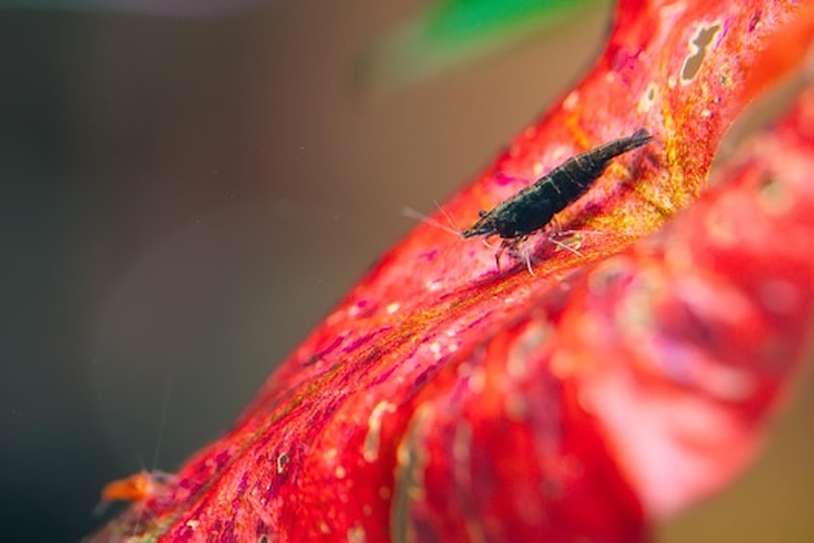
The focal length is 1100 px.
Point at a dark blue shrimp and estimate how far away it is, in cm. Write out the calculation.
Position in the image: (549, 195)
Opposite edges: (465, 238), (646, 131)
Span in pixels = √((646 − 465)² + (238 − 131)²) = 210 px
True span ≈ 2.1 cm
Distance from the camera = focal length × true span ÷ span in pixels = 1100 × 2.1 ÷ 210 = 11.0 cm
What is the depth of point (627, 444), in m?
0.067
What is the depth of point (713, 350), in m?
0.067
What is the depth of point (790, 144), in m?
0.068
